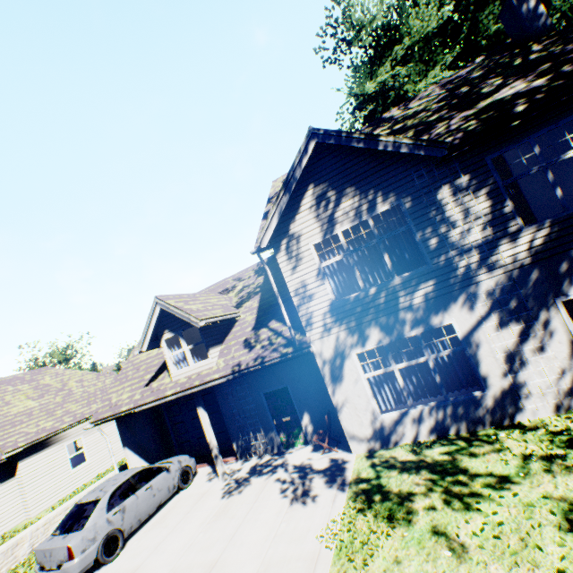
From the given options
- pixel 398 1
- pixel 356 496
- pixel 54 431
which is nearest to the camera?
pixel 356 496

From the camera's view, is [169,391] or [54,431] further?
[54,431]

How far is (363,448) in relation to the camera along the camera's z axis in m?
8.39

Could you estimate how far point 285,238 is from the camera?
9.17 metres

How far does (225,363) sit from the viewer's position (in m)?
10.2

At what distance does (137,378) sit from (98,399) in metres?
9.73

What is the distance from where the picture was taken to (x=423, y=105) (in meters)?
11.0

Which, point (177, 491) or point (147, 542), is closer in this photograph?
point (147, 542)

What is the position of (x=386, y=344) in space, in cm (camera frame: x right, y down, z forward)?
(283, 164, 812)

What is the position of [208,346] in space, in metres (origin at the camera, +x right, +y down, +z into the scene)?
(-2.88, 2.22, 10.53)

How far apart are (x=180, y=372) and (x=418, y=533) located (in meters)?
8.79

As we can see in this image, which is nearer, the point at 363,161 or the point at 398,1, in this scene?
the point at 363,161

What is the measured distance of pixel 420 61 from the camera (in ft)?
114

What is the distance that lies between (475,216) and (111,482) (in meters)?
13.4

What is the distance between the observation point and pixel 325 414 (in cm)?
1007

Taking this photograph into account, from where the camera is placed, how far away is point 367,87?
2880 centimetres

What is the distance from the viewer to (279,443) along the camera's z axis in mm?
10688

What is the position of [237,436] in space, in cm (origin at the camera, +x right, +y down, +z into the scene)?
(-193, 594, 1134)

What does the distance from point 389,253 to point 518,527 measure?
20.3ft

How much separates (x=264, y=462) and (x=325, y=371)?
4.45m

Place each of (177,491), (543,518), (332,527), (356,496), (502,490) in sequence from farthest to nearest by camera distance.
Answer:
(177,491) > (356,496) > (332,527) > (502,490) > (543,518)

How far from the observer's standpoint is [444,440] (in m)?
7.46

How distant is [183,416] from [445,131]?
15.5 m
